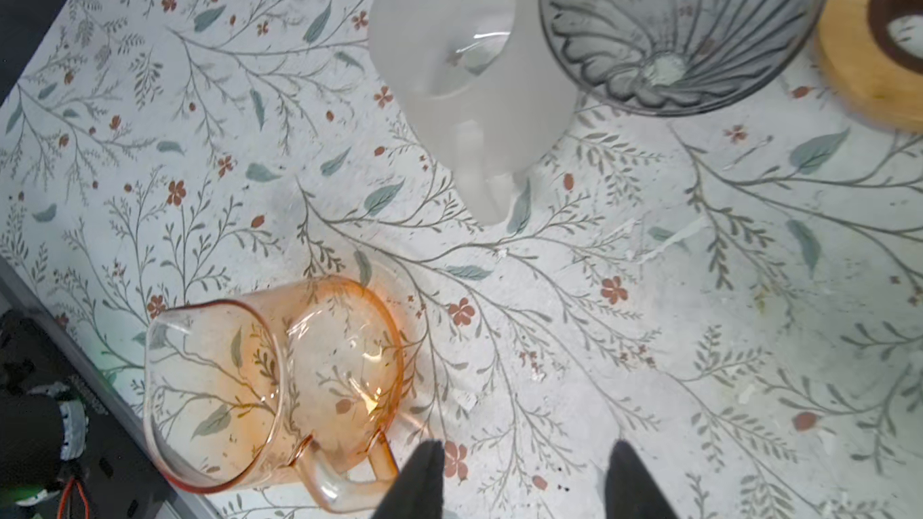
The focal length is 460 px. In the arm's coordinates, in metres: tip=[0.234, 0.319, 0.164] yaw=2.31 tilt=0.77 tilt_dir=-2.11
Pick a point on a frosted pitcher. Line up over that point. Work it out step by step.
Frosted pitcher: pixel (464, 61)
Where the gripper would land: (601, 387)
Offset right in the image: about -0.079 m
Offset up in the image: about 0.187 m
Image right, in the arm's axes = (cos(yaw), sin(yaw)) = (cos(2.31), sin(2.31)) = (-0.674, 0.739)
Image up, in the arm's axes = (-sin(yaw), cos(yaw)) = (-0.739, -0.674)
Move = offset right * image right + offset up * image up = -0.079 * (-0.674, 0.739) + 0.187 * (-0.739, -0.674) = (-0.085, -0.184) m
Target = tip + move = (0.234, 0.319) + (-0.085, -0.184) = (0.149, 0.135) m
Length of the move = sqrt((-0.085)^2 + (-0.184)^2) = 0.203 m
Lined up before the move (within 0.02 m)? 0.203 >= 0.02, so no
